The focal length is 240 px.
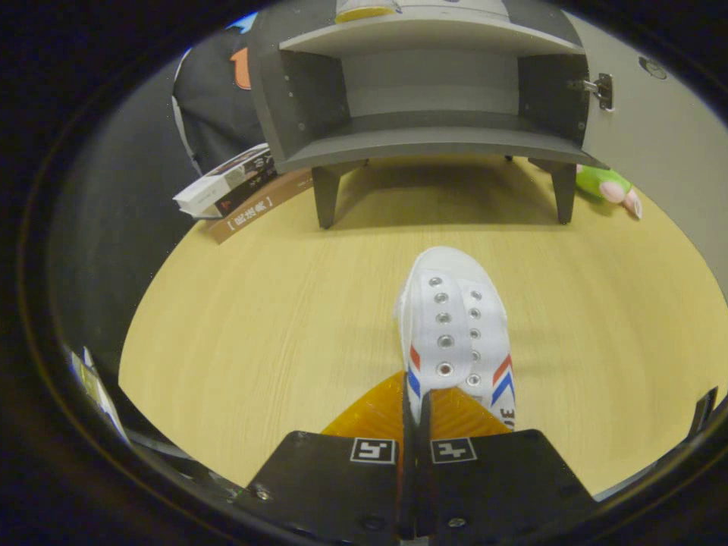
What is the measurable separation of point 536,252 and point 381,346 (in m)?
0.212

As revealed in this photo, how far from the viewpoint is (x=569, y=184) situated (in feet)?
0.704

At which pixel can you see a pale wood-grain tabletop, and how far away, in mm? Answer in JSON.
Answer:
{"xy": [258, 318], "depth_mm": 235}

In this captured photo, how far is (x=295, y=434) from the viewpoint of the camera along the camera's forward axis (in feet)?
0.232

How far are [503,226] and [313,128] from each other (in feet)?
0.990

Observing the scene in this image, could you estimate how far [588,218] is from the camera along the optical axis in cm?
25.3

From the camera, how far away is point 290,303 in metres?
0.243

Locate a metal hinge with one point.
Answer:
(603,91)

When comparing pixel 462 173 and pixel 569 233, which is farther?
pixel 462 173

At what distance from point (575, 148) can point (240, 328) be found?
453 millimetres

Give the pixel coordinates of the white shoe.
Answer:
[457, 334]

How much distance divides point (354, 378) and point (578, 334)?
0.197m

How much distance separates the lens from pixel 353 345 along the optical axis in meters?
0.194

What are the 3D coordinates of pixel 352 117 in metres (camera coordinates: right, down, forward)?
(-0.042, -0.351, 0.391)

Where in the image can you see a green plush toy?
(610, 188)

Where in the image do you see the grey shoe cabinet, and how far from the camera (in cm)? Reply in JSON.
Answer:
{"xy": [432, 144], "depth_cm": 20.2}

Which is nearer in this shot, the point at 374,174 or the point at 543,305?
the point at 543,305

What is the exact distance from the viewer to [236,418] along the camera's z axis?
150 mm

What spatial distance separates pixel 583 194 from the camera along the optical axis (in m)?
0.295

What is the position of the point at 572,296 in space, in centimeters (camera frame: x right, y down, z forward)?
(20.3, 2.7, 17.5)

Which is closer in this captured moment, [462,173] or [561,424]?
[561,424]

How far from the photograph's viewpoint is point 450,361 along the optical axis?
0.122 meters
